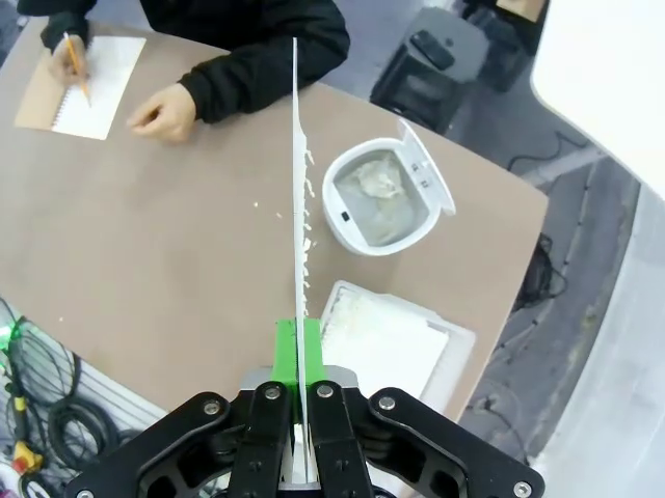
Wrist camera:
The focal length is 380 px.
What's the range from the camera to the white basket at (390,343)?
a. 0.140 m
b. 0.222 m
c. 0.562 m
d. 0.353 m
c.
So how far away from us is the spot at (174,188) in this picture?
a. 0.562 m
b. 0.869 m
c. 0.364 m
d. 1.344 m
a.
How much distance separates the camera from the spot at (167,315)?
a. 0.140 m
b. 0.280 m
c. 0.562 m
c.
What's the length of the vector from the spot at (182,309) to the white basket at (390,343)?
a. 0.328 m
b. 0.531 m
a.
